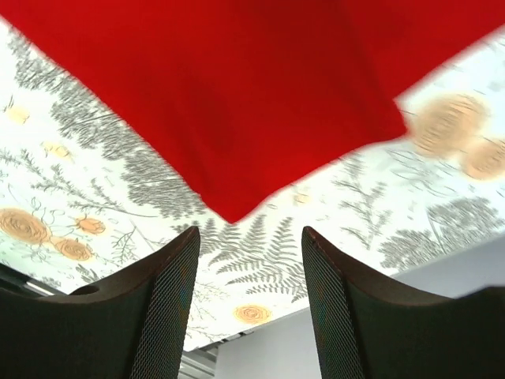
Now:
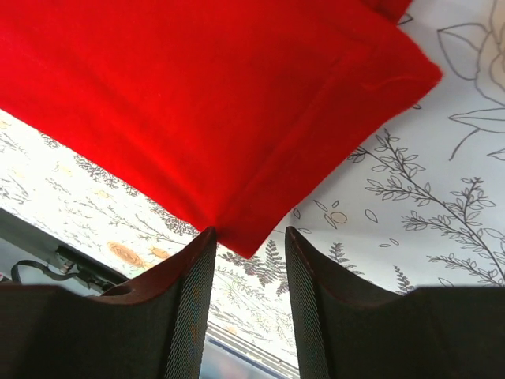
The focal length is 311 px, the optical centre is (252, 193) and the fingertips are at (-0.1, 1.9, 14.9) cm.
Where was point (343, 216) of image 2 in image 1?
[305, 198]
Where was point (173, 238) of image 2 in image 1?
[127, 208]
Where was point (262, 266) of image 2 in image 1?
[212, 237]
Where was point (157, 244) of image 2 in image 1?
[95, 214]
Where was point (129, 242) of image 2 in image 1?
[48, 210]
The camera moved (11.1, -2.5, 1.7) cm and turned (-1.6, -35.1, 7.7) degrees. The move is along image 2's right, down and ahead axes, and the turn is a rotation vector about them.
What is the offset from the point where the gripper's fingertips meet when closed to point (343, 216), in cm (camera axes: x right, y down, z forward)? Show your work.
Match in image 1: (305, 198)
Lens distortion: small
With the camera's turn undone = (305, 198) rotated by (1.6, 35.1, -7.7) degrees = (559, 163)
Disparity in x = 559 - 343 = 216 px
Pixels from centre = 559 - 252 = 307 px
Depth = (focal length * move right - pixels from centre * move ahead) / disparity = (311 * 11.1 - 307 * 1.7) / 216 = (3452.1 - 521.9) / 216 = 2930.2 / 216 = 13.6 cm
Right of the camera = (x - centre x) * depth / focal length = (343 - 252) * 13.6 / 311 = 4.0 cm
Down from the camera = (y - centre y) * depth / focal length = (216 - 193) * 13.6 / 311 = 1.0 cm
From the fingertips = (right, down, depth) - fingertips = (4.0, 1.0, 13.6) - (-0.1, 1.9, 14.9) = (4.1, -0.9, -1.3) cm
Would closing now pinch that exact spot? maybe
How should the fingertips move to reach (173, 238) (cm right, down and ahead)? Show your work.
Match in image 1: (127, 208)
Lens distortion: small
With the camera's turn undone = (127, 208) rotated by (1.6, 35.1, -7.7) degrees = (327, 202)
Disparity in x = 327 - 173 = 154 px
Pixels from centre = 327 - 252 = 75 px
Depth = (focal length * move right - pixels from centre * move ahead) / disparity = (311 * 11.1 - 75 * 1.7) / 154 = (3452.1 - 127.5) / 154 = 3324.6 / 154 = 21.6 cm
Right of the camera = (x - centre x) * depth / focal length = (173 - 252) * 21.6 / 311 = -5.5 cm
Down from the camera = (y - centre y) * depth / focal length = (238 - 193) * 21.6 / 311 = 3.1 cm
From the fingertips = (right, down, depth) - fingertips = (-5.5, 3.1, 21.6) - (-0.1, 1.9, 14.9) = (-5.4, 1.2, 6.7) cm
Would closing now pinch that exact spot? no
